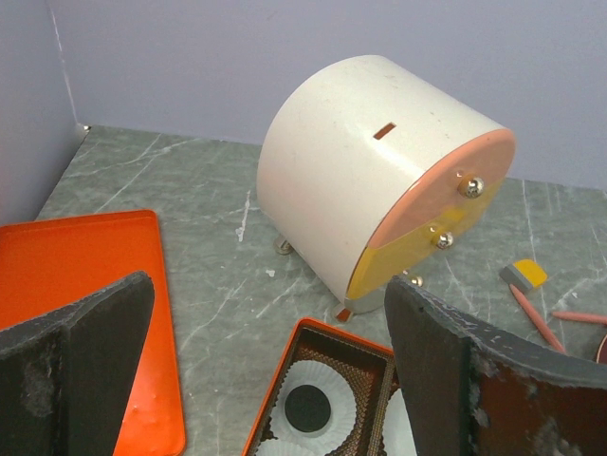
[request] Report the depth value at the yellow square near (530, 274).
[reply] Around 58.6cm.
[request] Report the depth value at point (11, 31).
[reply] Around 49.0cm.
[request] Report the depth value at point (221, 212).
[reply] Around 59.6cm.
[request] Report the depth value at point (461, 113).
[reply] Around 38.5cm.
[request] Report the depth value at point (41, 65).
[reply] Around 56.4cm.
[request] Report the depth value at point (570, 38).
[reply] Around 59.5cm.
